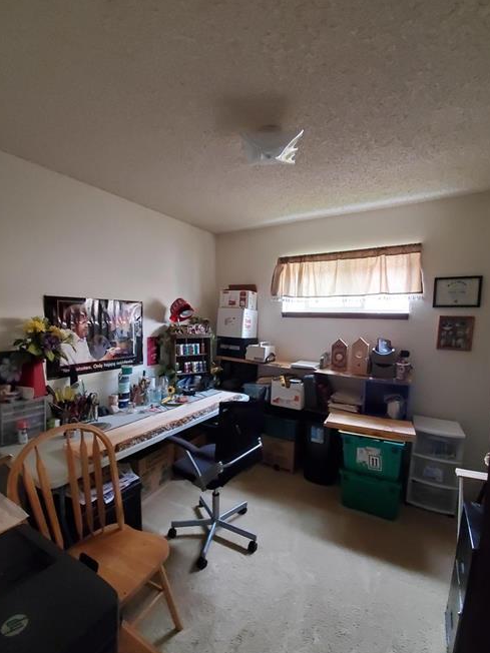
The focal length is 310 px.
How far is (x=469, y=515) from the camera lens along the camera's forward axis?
1.32 meters

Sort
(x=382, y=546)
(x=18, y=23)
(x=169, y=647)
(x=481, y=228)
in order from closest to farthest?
(x=18, y=23)
(x=169, y=647)
(x=382, y=546)
(x=481, y=228)

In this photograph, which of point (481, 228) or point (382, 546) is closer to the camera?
point (382, 546)

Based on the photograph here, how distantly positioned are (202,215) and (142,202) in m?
0.57

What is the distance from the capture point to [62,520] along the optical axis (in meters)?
1.41

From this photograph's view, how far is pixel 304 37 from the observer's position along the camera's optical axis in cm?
113

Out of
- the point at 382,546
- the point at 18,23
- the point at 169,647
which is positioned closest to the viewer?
the point at 18,23

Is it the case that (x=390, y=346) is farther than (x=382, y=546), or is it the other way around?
(x=390, y=346)

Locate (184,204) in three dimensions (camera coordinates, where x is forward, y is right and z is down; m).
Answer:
(2.70, -0.53, -1.03)

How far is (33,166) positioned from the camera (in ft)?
6.53

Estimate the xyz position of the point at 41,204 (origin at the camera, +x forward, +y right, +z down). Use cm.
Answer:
(204, -135, -80)

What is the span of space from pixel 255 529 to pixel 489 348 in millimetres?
2238

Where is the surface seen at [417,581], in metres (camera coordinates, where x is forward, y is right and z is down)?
(1.71, 0.99, 1.47)

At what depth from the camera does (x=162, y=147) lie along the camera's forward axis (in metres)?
1.79

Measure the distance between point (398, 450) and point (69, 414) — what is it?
92.5 inches

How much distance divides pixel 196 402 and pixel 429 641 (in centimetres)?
198

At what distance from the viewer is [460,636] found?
60 cm

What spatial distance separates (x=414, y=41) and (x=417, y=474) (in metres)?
2.64

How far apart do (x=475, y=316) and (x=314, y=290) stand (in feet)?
4.26

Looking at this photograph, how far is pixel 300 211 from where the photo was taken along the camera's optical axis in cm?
289

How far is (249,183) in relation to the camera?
227 cm

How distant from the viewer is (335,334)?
120 inches

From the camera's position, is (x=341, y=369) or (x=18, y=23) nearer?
(x=18, y=23)
